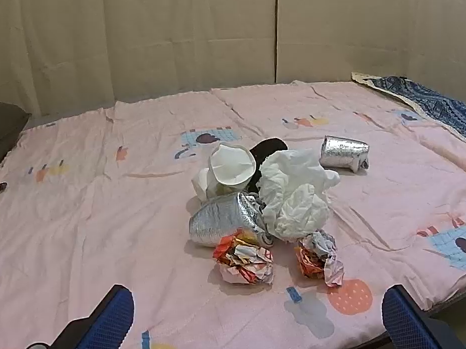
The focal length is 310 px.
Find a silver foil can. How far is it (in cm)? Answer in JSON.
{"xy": [344, 152], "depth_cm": 47.5}
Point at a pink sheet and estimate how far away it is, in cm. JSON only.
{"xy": [107, 197], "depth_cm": 43.2}
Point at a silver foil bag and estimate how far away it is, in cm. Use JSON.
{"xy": [222, 220], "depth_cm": 31.3}
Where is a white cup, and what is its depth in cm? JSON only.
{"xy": [233, 167], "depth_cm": 32.5}
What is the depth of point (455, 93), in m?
1.31
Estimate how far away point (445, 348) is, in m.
0.07
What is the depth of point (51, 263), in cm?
31.0
